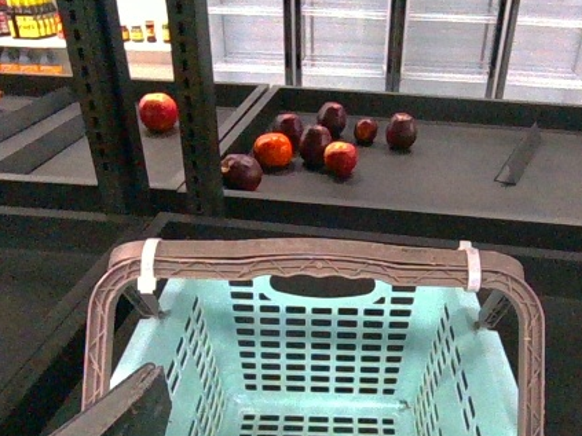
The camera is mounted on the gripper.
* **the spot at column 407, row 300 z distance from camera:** 22.0 in
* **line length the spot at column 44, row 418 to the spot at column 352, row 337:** 13.3 in
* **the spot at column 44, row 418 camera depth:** 23.0 in
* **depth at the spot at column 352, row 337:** 22.8 in
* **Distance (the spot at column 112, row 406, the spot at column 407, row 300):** 19.6 in
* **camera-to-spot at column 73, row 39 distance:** 31.7 in
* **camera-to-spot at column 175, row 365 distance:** 18.0 in
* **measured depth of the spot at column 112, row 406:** 3.4 in
